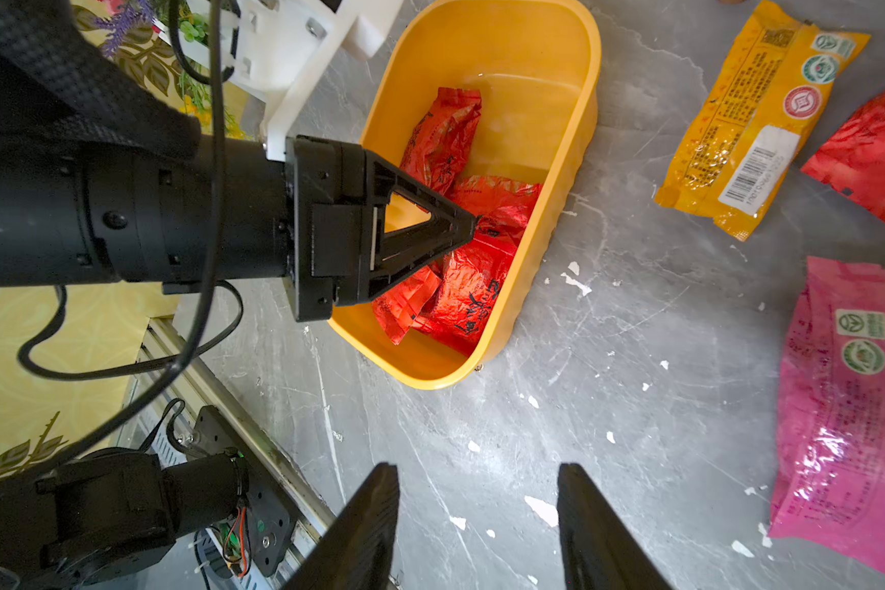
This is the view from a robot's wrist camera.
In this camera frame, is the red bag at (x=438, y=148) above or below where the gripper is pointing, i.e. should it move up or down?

Up

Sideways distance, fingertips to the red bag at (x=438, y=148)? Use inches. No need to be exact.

Left: 1 inch

